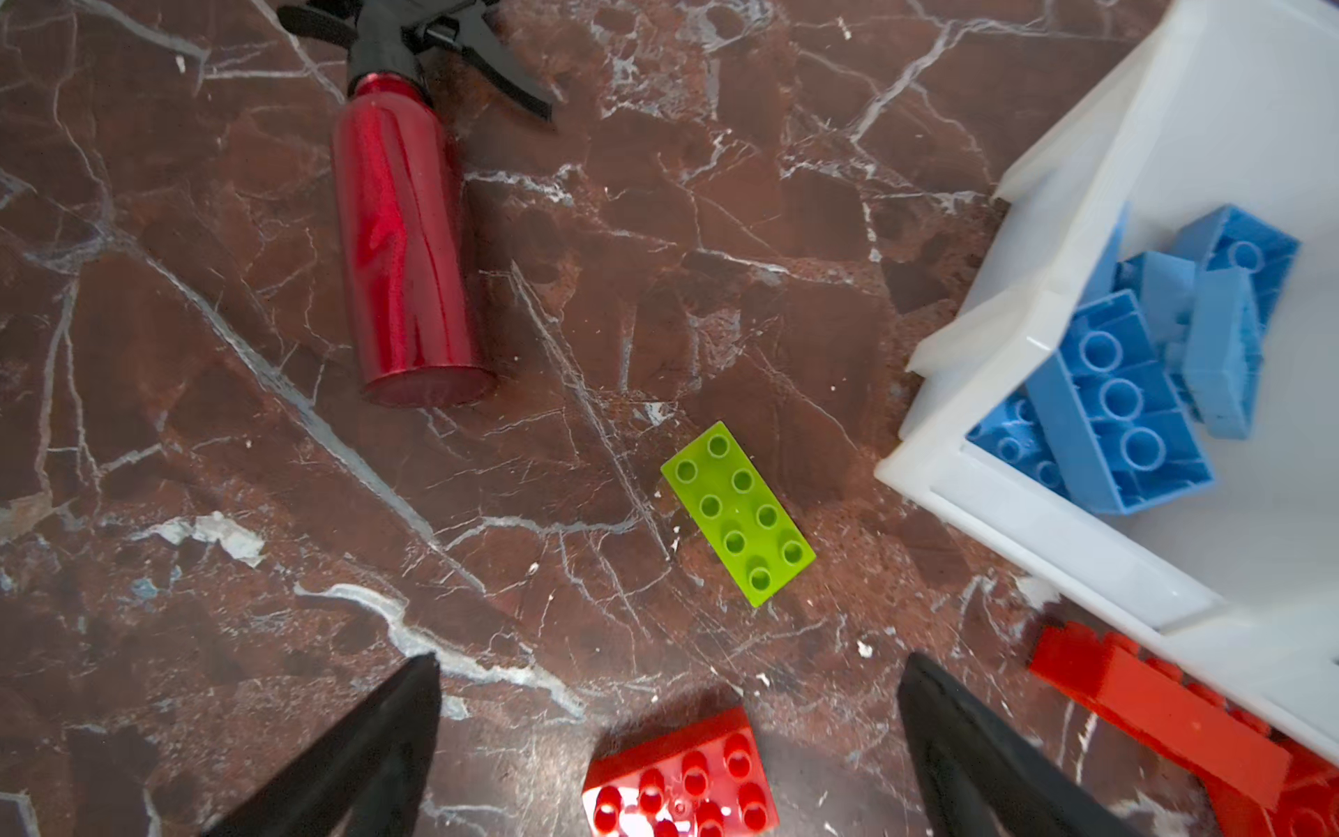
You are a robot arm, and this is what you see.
From the camera's view, which side of the red spray bottle at (392, 149) should you push, right or left, to slide it toward the lime green studded plastic brick at (755, 538)?
left
To swap the places of the red spray bottle at (392, 149) and the red lego at (681, 786), which way in the image must the red spray bottle at (392, 149) move, right or left?
right
For a loop over y counting down from height-1 in top-left-origin pixel coordinates, which is reached first, the lime green studded plastic brick at (755, 538) or the red lego at (681, 786)?
the red lego
